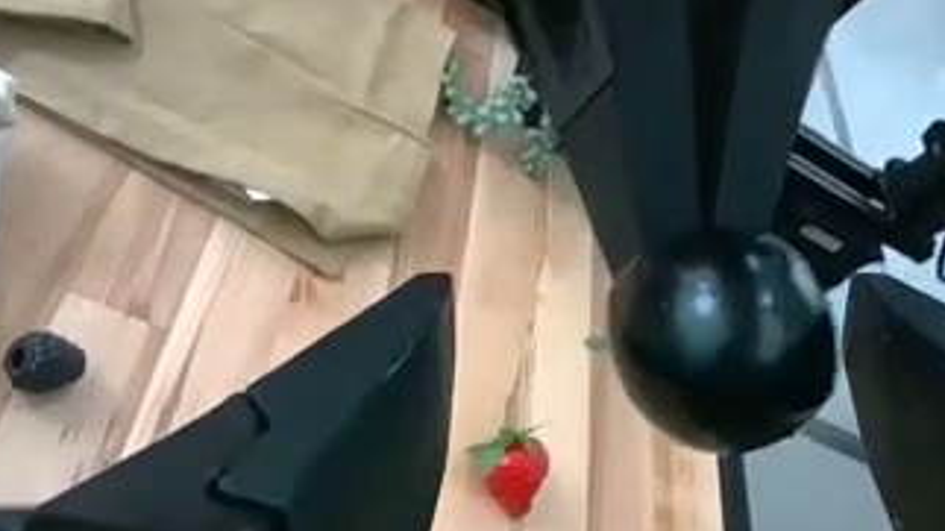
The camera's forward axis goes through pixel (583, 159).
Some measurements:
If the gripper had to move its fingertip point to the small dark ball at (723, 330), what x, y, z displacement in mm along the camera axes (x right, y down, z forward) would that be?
(5, -1, -11)
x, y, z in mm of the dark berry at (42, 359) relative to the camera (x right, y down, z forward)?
(-202, 75, 354)
